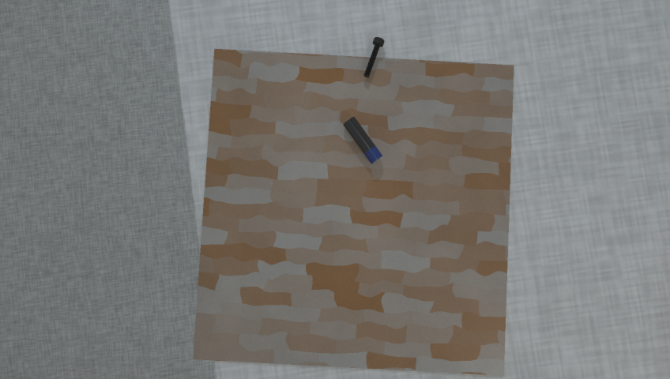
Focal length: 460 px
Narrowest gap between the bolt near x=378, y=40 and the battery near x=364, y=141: 4.4 cm
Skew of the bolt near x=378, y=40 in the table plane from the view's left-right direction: 70°
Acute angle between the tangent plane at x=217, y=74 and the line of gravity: 90°
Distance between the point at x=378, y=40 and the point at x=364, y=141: 10.6 cm
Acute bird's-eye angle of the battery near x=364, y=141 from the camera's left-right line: 55°
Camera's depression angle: 87°
